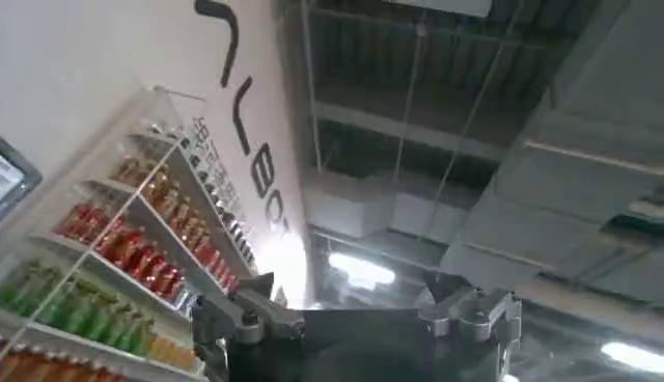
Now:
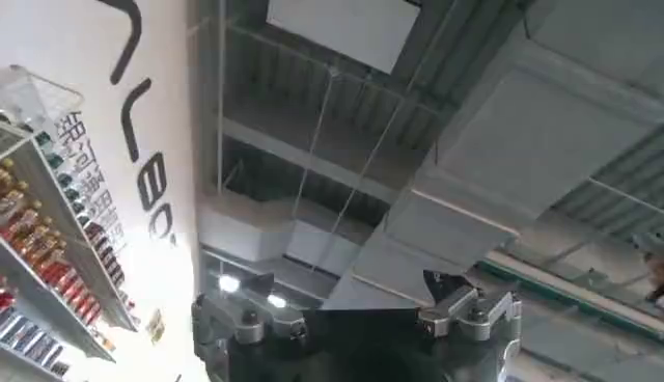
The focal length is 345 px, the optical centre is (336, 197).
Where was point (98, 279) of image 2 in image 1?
[235, 260]
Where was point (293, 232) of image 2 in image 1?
[394, 204]
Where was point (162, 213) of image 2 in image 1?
[274, 199]
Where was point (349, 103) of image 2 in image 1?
[439, 62]
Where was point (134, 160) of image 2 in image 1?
[247, 153]
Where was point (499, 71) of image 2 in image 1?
out of view
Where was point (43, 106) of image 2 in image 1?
[179, 116]
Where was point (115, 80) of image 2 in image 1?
[224, 84]
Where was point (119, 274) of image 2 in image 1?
[250, 255]
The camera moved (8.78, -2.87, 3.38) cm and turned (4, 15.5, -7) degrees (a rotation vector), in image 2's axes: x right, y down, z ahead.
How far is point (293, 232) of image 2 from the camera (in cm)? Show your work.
Same point in image 1: (394, 204)
Lens distortion: small
Without the rotation = (394, 204) rotated by (-4, -15.5, 7) degrees = (297, 229)
Parallax in x = 297 − 293 = 4 px, too small to triangulate
Estimated depth ≈ 551.5 cm
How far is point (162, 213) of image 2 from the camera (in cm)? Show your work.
Same point in image 1: (274, 199)
Lens distortion: small
Without the rotation = (274, 199) rotated by (-4, -15.5, 7) degrees = (169, 210)
Parallax in x = 169 − 162 = 7 px, too small to triangulate
Estimated depth ≈ 405.5 cm
